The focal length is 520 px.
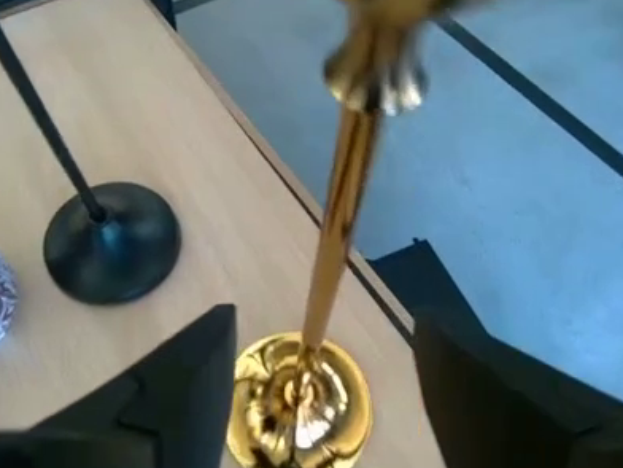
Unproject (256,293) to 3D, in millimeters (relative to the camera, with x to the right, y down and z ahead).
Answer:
(-28, 29, 255)

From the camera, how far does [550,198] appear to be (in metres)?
1.53

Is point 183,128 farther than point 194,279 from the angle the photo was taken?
Yes

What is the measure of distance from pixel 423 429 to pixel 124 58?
0.908 ft

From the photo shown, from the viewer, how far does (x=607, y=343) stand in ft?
4.36

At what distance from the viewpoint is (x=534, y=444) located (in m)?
0.07

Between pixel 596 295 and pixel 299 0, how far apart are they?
4.507 ft

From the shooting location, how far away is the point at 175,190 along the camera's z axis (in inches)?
11.02

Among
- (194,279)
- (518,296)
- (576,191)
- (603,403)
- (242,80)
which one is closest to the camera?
(603,403)

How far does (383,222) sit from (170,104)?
117.8 centimetres

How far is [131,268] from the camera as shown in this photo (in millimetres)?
241

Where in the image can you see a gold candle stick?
(336,228)

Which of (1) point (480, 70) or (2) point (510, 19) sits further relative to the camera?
(2) point (510, 19)

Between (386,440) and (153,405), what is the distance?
184 millimetres

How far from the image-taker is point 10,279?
22.0 centimetres

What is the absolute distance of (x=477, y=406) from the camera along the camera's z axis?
81mm

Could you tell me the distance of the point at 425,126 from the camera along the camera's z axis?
1.63m

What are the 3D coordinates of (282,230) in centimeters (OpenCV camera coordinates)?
(-1.6, -0.2, 27.4)
